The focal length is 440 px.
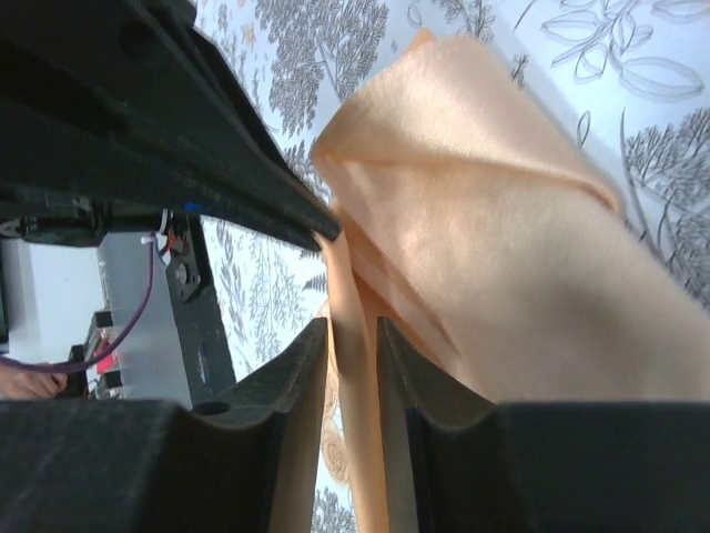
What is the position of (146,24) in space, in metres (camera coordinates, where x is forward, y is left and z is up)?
(0.086, 0.041, 0.049)

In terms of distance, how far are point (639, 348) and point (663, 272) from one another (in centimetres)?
2.2

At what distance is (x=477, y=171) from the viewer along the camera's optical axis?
145mm

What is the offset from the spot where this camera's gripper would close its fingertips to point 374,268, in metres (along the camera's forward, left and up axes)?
(0.036, -0.009, 0.020)

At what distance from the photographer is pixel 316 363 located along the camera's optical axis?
11.6cm

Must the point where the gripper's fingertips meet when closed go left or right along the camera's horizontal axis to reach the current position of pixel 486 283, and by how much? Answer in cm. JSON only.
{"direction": "right", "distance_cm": 4.6}

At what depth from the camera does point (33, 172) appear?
0.290ft

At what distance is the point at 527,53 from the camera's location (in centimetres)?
13.8

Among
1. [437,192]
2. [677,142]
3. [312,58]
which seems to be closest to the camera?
[677,142]

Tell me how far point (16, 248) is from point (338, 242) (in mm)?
2442

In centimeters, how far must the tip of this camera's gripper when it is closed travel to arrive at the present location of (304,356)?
4.6

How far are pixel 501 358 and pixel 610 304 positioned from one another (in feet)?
0.128

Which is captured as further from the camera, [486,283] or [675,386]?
[486,283]

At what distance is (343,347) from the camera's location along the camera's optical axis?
0.493 feet

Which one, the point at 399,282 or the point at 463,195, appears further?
the point at 399,282

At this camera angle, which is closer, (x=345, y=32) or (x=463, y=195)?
(x=463, y=195)

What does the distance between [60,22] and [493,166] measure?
115mm

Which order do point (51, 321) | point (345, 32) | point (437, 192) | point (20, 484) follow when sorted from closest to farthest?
point (20, 484), point (437, 192), point (345, 32), point (51, 321)

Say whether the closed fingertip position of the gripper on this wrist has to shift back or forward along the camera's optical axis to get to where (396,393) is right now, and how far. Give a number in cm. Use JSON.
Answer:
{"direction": "back", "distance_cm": 5.6}

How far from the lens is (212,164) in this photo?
0.361ft

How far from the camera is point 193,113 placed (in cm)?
10.1

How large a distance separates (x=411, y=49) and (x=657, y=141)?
0.101 m

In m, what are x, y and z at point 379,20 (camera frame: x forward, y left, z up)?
(0.188, -0.011, 0.109)

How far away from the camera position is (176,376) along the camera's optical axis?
1.555 feet

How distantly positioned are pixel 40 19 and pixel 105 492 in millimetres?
82

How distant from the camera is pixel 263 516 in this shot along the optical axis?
0.066 meters

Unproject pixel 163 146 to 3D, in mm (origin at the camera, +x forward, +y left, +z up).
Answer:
(102, 45, 30)
